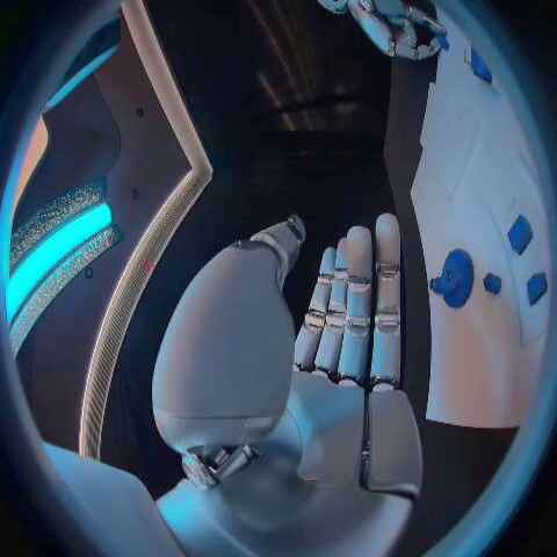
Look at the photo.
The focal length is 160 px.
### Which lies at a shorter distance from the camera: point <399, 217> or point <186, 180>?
point <399, 217>

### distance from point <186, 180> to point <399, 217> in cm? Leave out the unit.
162.8

